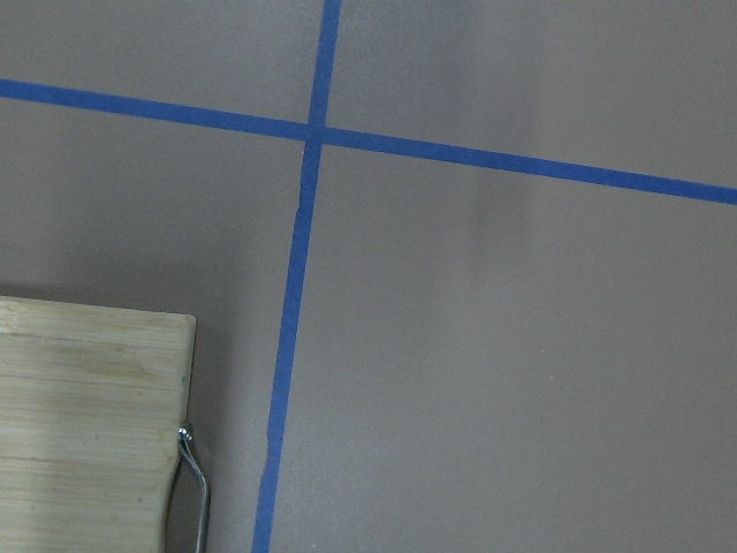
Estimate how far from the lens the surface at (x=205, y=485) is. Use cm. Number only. 31.2
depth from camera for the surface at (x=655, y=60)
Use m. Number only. 0.340
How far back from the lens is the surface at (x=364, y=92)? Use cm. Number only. 32.3
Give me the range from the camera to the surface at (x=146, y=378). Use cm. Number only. 29.5
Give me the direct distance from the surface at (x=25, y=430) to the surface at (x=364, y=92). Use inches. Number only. 10.7
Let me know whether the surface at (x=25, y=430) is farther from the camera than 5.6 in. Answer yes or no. Yes
